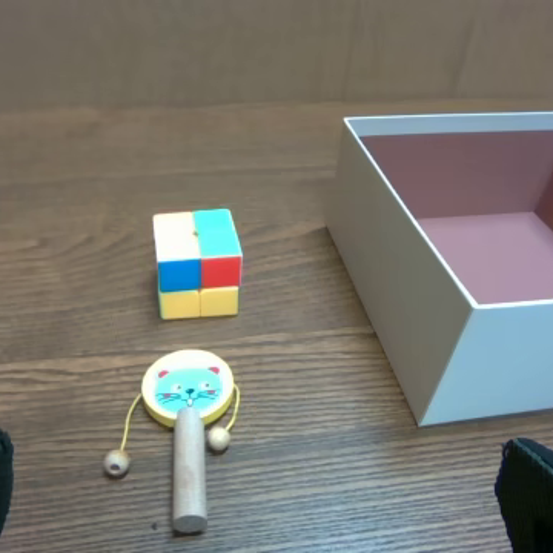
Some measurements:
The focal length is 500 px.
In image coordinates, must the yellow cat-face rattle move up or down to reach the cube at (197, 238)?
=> up
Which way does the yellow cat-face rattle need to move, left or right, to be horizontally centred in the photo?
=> right
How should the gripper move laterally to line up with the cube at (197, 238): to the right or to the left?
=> left
